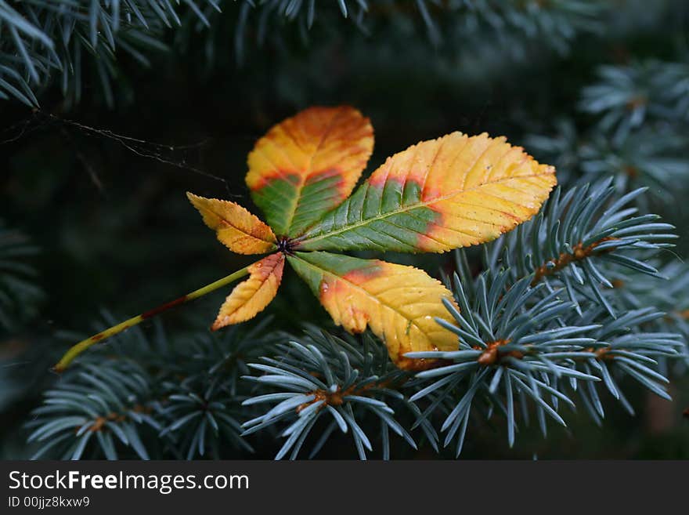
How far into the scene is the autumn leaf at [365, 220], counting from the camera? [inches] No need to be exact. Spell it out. eleven inches
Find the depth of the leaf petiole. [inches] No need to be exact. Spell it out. eleven inches
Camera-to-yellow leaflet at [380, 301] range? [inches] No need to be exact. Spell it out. eleven inches
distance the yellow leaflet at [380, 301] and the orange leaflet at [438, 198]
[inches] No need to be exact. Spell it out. two inches
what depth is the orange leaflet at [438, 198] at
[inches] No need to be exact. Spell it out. eleven inches
